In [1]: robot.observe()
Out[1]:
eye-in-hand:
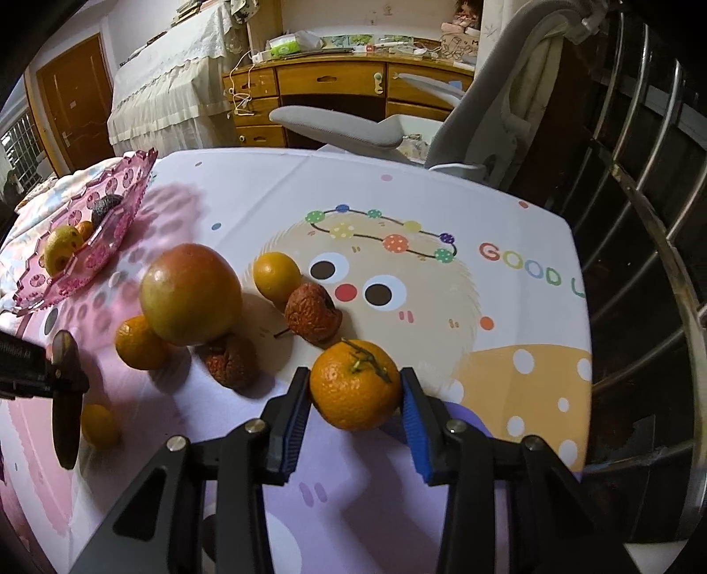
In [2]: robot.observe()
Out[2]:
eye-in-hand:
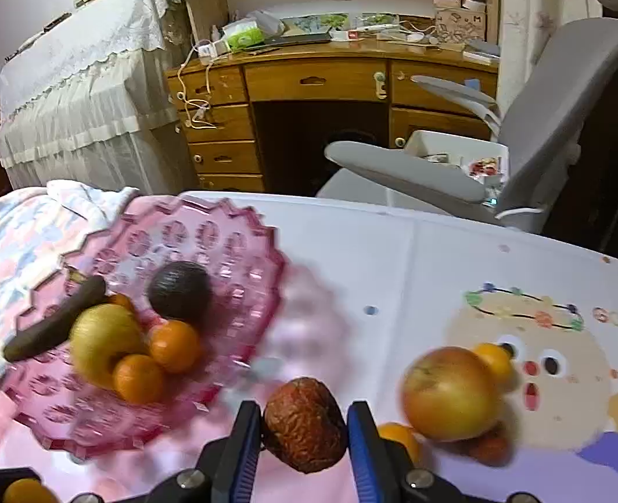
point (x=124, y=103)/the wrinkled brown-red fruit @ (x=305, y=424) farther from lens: Point (x=124, y=103).
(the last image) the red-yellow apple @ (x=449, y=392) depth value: 0.180 m.
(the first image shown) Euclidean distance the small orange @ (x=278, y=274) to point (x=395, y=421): 0.109 m.
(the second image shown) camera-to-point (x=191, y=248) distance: 0.354 m.
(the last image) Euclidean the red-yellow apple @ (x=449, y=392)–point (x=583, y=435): 0.148 m.
